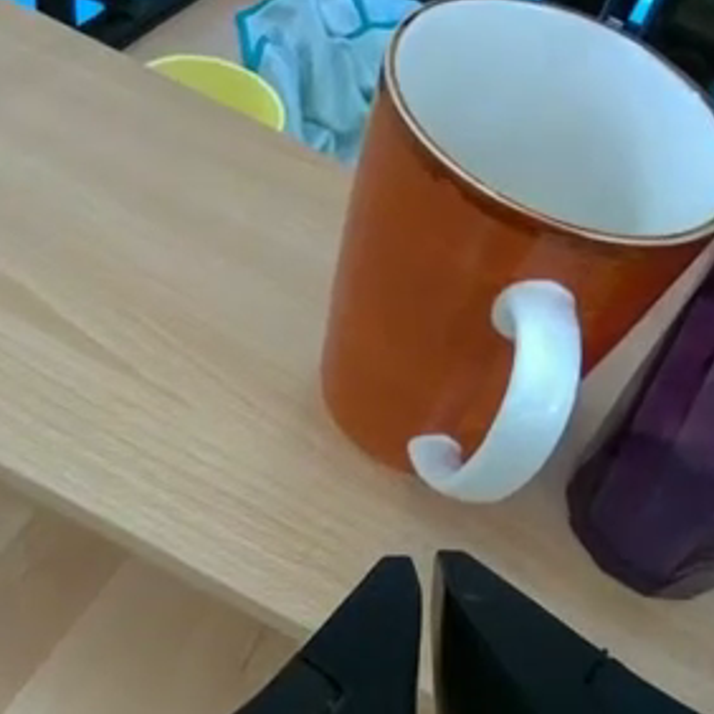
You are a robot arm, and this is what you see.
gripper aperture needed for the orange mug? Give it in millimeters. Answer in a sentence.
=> In reality, the orange mug is 79 mm wide.
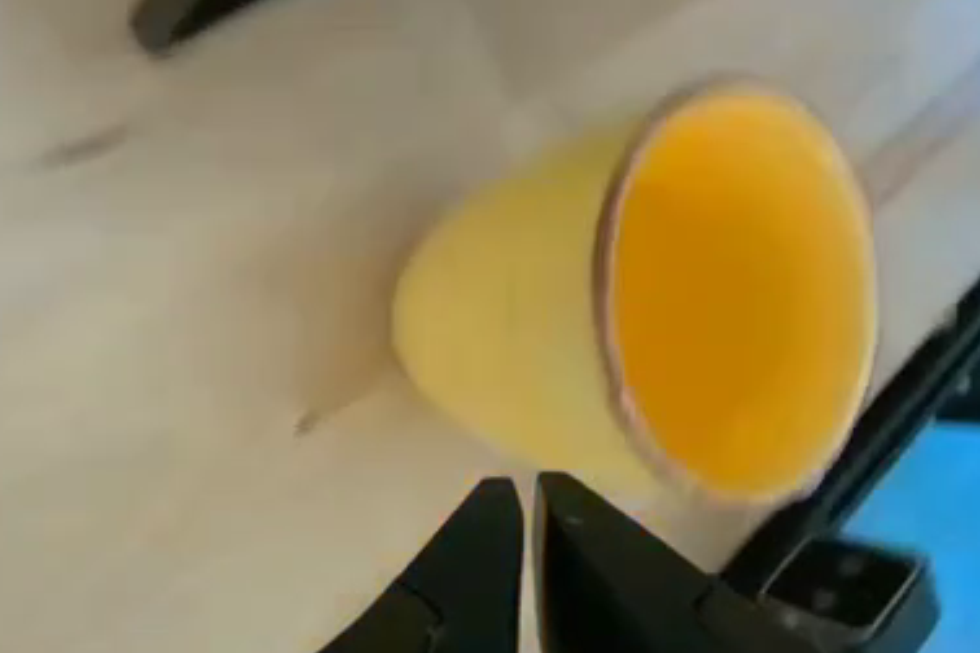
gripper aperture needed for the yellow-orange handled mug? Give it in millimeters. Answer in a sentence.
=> In reality, the yellow-orange handled mug is 74 mm wide.
